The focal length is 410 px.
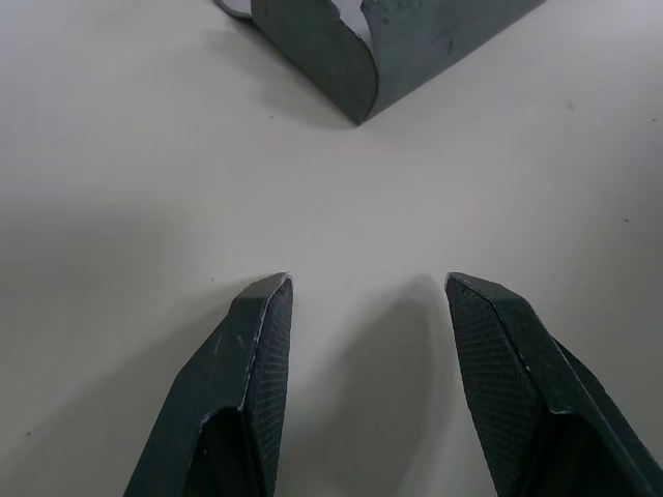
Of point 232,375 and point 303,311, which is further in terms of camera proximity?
point 303,311

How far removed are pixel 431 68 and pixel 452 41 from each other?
10 mm

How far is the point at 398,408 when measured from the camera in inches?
3.76

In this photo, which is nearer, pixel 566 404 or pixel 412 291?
pixel 566 404

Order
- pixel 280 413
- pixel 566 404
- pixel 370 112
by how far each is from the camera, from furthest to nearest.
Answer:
1. pixel 370 112
2. pixel 280 413
3. pixel 566 404

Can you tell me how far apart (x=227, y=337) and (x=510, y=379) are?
0.048 meters

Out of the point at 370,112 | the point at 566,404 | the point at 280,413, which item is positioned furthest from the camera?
the point at 370,112

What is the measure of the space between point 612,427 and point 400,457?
0.046 meters

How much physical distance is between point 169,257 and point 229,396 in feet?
0.185

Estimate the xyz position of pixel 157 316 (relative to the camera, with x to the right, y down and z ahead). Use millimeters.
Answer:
(-42, 16, 100)

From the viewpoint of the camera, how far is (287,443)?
0.089 m

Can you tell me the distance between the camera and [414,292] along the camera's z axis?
0.110 m

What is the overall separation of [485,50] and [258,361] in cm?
15.3

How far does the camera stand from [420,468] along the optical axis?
0.295 feet

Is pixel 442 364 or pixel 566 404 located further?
pixel 442 364

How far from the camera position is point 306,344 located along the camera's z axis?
0.330ft

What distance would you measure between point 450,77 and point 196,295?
12.3cm

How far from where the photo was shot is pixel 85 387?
0.297 ft

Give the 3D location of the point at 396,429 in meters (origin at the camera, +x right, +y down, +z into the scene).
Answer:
(0.015, 0.041, 0.093)

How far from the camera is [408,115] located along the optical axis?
0.479ft

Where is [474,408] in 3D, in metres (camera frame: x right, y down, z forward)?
(0.029, 0.033, 0.084)

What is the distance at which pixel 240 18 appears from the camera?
0.506 feet

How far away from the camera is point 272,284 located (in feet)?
0.316
